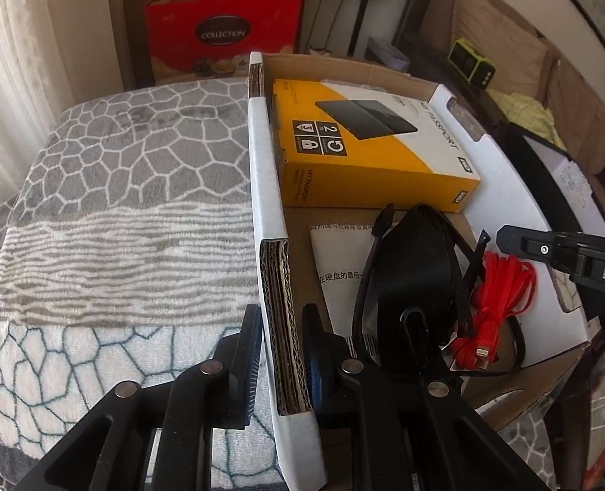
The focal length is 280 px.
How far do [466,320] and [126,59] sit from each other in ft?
2.493

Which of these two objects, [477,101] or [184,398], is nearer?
[184,398]

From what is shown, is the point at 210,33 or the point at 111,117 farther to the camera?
the point at 210,33

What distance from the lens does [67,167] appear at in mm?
192

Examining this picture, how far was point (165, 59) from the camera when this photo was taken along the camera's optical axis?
46.2 centimetres

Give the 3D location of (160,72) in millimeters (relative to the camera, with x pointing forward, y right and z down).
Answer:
(485, -311, -389)

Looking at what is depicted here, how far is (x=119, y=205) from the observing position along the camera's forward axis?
0.586 feet

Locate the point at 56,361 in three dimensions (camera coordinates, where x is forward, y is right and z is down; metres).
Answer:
(0.114, -0.152, 0.074)

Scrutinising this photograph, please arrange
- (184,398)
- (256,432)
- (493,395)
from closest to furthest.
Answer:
(184,398) → (256,432) → (493,395)

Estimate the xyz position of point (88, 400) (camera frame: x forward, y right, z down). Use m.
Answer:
(0.109, -0.121, 0.091)

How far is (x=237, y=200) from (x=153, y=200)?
0.210ft

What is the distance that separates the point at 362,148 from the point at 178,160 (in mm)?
147

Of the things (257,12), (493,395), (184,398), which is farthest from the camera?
(257,12)

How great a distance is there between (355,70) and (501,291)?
19.9 centimetres

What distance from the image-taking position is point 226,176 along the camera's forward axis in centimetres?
20.9

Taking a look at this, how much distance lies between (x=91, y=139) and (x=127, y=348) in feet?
0.713

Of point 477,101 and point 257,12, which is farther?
point 477,101

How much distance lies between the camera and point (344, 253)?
0.527 ft

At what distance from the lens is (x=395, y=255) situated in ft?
0.449

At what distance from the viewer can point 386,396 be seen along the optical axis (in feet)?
0.221

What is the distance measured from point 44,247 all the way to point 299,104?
22.3cm

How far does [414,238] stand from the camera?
13.9 cm

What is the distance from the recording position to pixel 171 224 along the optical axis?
0.588ft
